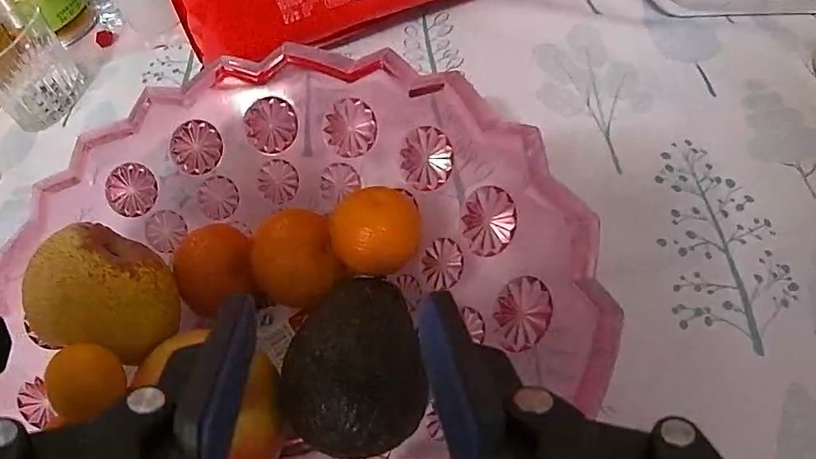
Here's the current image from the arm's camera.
Input: Identify the one closer to the camera: the small orange fruit located at <374, 224> or the avocado located at <351, 377>.
A: the small orange fruit
B: the avocado
Output: B
Input: How wide should I open the fingers to get around the small orange fruit located at <374, 224>?
A: 7.9 cm
B: 32.2 cm
C: 15.9 cm
D: 3.9 cm
Output: D
